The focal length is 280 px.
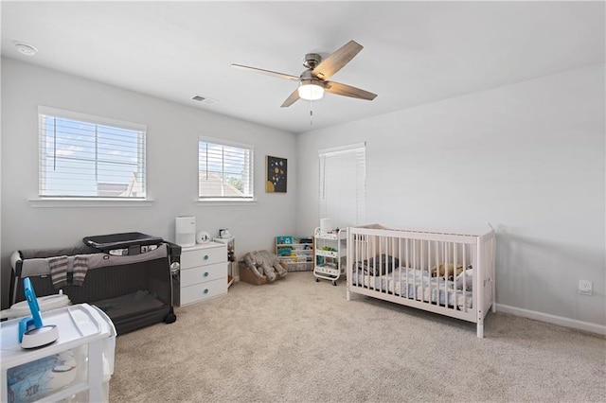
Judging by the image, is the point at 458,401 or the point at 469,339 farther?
the point at 469,339

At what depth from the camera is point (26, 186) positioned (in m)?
2.47

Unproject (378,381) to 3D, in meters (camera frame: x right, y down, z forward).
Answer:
(0.48, 1.14, 1.80)

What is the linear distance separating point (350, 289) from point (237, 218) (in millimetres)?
1903

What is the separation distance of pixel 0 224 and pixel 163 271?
4.30 ft

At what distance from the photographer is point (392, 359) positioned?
2041mm

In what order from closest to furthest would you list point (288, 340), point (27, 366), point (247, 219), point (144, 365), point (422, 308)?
point (27, 366), point (144, 365), point (288, 340), point (422, 308), point (247, 219)

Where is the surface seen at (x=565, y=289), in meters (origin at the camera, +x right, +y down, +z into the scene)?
(2.42, 0.81, 2.62)

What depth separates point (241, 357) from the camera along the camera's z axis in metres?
2.08

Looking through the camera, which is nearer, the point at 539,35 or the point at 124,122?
the point at 539,35

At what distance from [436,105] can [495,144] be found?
80 cm

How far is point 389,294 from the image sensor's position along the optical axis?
117 inches

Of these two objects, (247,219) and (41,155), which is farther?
(247,219)

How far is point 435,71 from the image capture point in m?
2.57

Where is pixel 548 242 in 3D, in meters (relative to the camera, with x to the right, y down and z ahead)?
(2.33, 0.39, 2.69)

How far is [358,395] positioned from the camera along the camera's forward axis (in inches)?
65.8

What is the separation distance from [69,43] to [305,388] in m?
2.96

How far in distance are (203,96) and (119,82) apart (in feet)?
2.60

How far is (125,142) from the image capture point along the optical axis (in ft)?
10.1

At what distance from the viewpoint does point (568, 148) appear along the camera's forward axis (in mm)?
2598

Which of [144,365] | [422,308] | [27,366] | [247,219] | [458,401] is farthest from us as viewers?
[247,219]

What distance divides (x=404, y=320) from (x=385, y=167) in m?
1.97

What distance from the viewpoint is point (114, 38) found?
6.72 feet
